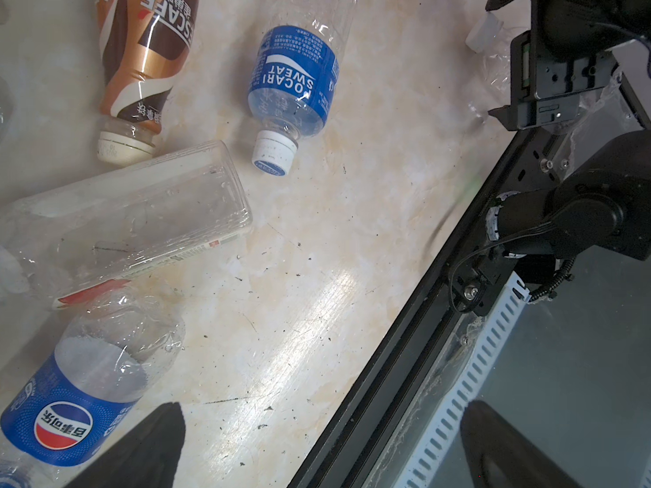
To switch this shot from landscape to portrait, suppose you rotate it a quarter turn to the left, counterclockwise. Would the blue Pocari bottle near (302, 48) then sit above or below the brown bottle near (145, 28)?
above
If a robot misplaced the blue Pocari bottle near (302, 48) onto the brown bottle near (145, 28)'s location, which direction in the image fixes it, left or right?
right
